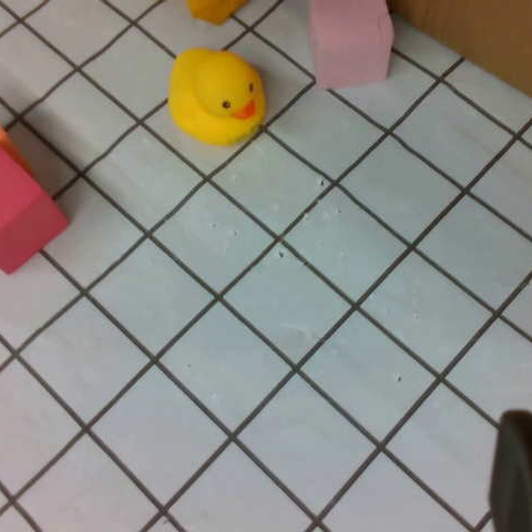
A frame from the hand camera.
**Question:** Placing cropped thumbnails of the pink cube seen at (351,30) and the yellow duck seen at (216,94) side by side in their original left-to-right order, which would be at the left end, the yellow duck or the pink cube seen at (351,30)?
**Answer:** the yellow duck

**Question:** If paper is unrolled rightward across the image from beyond both, which of the pink cube seen at (351,30) or the yellow duck vanishes under it first?
**Answer:** the yellow duck

